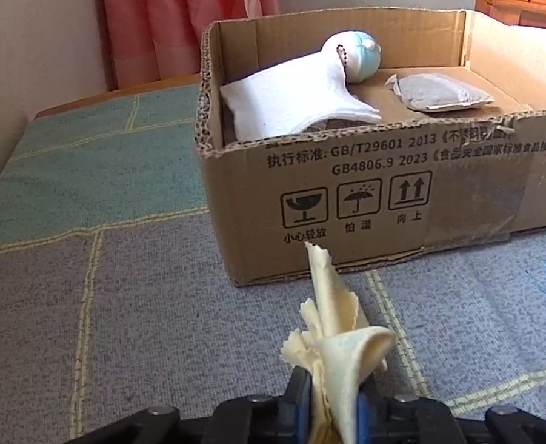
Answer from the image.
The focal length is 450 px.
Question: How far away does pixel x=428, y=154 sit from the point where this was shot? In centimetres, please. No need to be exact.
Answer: 18 centimetres

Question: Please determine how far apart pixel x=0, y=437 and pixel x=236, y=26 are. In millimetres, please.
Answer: 343 millimetres

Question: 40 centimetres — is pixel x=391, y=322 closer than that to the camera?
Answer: Yes

